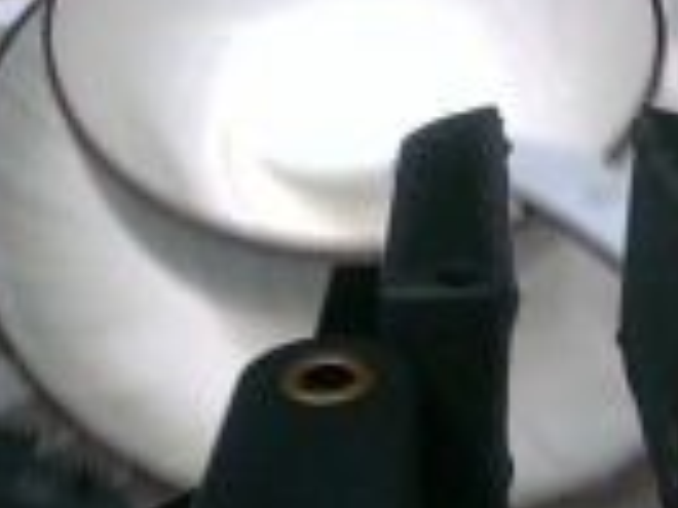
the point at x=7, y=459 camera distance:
183 millimeters
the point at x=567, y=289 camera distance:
239 millimeters
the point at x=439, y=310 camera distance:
75 millimeters
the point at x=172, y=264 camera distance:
203 millimeters
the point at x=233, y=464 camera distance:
66 millimeters
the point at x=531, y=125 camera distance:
227 millimeters
